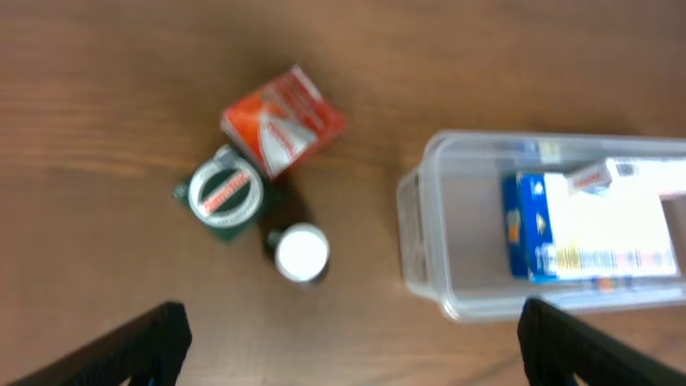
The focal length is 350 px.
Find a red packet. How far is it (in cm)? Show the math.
Pixel: (282, 122)
Edge pixels: (242, 151), (319, 94)
Size in the image = sqrt((319 - 242)^2 + (151 - 94)^2) = 96 px
True size ≈ 8.4 cm
Depth = focal length * true size / size in the image = 350 * 8.4 / 96 = 30.6 cm
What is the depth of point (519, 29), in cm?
41.5
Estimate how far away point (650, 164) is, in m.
0.308
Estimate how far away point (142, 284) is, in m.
0.283
